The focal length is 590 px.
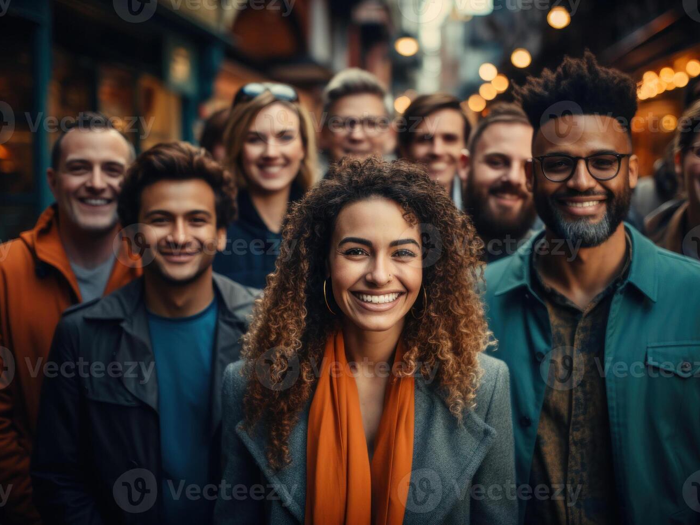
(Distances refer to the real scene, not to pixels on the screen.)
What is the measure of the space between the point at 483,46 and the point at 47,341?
1411 inches

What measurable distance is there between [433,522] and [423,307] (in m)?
0.78

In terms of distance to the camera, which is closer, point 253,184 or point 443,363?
point 443,363

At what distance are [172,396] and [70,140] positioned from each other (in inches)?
61.0

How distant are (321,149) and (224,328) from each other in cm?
249

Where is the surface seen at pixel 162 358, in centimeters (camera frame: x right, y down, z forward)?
(-83, 42, 264)

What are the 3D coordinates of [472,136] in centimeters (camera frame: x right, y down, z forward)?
(81, -83, 383)

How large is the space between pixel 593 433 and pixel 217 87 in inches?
398

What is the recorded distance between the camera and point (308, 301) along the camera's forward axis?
2.34 metres

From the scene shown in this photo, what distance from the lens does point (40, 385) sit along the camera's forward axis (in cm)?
290

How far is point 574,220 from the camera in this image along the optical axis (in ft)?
7.41

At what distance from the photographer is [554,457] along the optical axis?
2194 millimetres

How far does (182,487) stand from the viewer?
2466 millimetres

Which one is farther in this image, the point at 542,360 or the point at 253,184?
the point at 253,184

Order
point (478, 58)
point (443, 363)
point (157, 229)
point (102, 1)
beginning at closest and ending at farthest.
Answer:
point (443, 363)
point (157, 229)
point (102, 1)
point (478, 58)

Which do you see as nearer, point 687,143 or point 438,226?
point 438,226

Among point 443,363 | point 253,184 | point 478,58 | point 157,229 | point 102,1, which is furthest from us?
point 478,58

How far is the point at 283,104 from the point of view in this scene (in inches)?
149

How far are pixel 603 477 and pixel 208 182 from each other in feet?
7.01

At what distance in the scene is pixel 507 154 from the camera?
11.5 ft

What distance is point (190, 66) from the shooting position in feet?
30.5

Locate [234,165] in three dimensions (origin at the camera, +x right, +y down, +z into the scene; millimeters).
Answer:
(-720, -609, 3725)

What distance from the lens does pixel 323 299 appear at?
235 cm
